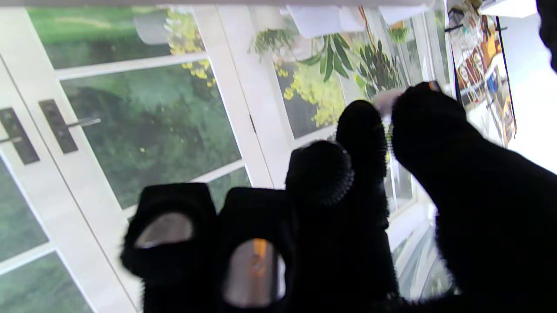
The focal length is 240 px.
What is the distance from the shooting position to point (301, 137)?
21.59 inches

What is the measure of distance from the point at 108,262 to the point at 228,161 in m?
0.241

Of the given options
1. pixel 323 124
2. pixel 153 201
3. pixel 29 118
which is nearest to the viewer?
pixel 153 201

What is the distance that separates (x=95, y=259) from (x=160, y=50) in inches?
13.27

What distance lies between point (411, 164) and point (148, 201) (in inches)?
3.05

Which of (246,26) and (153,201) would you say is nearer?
(153,201)

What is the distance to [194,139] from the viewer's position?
0.418 meters

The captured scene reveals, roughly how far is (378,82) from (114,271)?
0.779 metres

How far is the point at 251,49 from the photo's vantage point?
47.0 cm

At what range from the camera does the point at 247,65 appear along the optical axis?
466mm

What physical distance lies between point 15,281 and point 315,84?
597 millimetres

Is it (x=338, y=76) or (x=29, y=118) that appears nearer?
(x=29, y=118)

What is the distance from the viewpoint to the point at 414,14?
876 mm

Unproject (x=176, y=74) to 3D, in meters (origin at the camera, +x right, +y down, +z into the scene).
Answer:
(-0.182, -0.136, 0.400)

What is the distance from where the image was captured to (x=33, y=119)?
0.304 metres

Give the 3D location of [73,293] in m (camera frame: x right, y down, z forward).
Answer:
(-0.303, 0.199, 0.335)

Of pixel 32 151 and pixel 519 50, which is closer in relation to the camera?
pixel 32 151

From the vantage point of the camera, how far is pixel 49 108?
1.025ft

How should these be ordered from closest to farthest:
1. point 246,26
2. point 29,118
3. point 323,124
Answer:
point 29,118
point 246,26
point 323,124

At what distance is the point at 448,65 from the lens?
3.446ft

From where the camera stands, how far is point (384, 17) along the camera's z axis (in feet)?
2.651

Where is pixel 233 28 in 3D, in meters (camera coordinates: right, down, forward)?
(-0.096, -0.240, 0.448)

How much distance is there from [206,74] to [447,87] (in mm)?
1104
